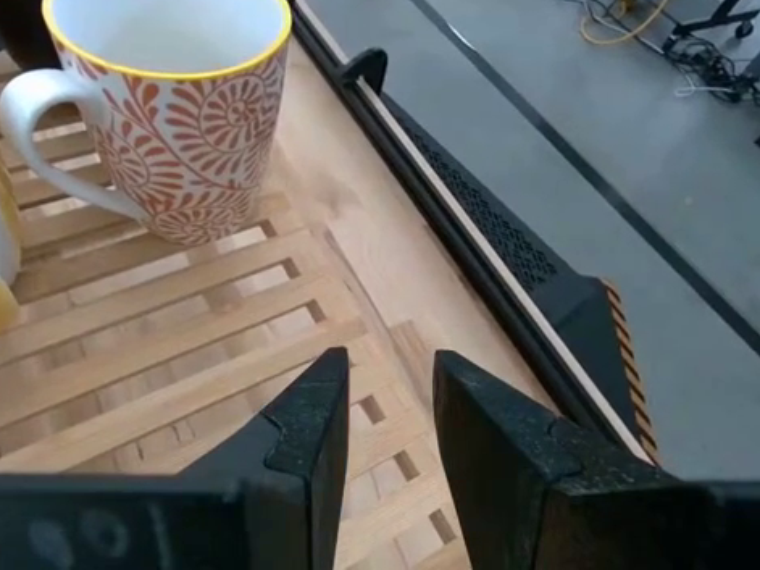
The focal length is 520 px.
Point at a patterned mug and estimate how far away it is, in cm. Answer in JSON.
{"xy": [173, 54], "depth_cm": 22.5}
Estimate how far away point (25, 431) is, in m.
0.20
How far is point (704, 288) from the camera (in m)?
1.71
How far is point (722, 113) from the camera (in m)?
2.31
